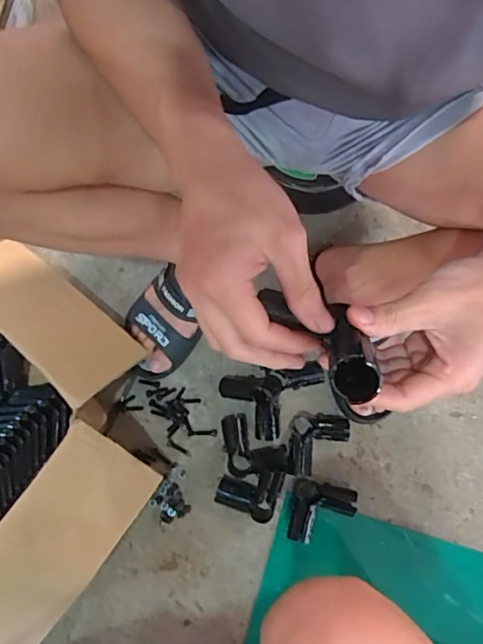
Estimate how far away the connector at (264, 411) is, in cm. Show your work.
Edges: (267, 373), (267, 441)
True span ≈ 9.4 cm
Apparent span = 441 - 373 = 68 px
Focal length ≈ 520 px
Distance from the camera = focal length · true span / apparent span = 520 · 9.4 / 68 = 71.9 cm
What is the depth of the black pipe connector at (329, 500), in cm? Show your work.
Edges: (290, 510), (356, 510)
True span ≈ 9.0 cm
Apparent span = 356 - 290 = 66 px
Distance from the camera = focal length · true span / apparent span = 520 · 9.0 / 66 = 70.9 cm
